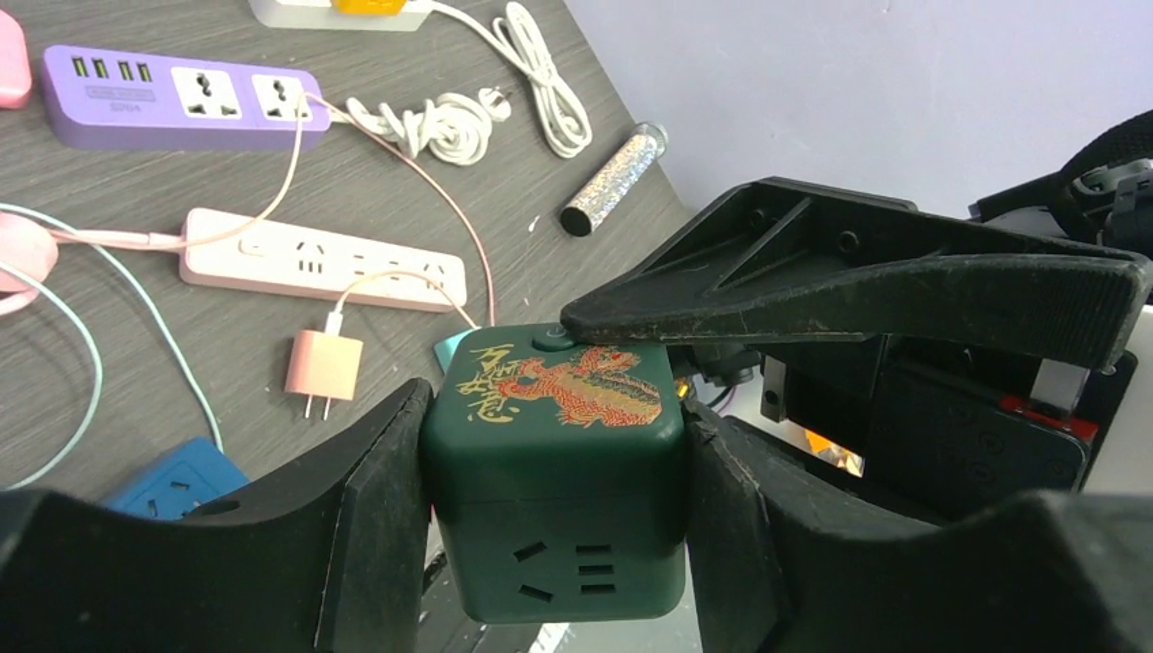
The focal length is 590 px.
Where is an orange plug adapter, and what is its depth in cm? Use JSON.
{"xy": [325, 353], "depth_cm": 39.3}
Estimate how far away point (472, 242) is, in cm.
54.7
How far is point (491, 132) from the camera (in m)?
0.550
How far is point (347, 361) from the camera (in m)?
0.404
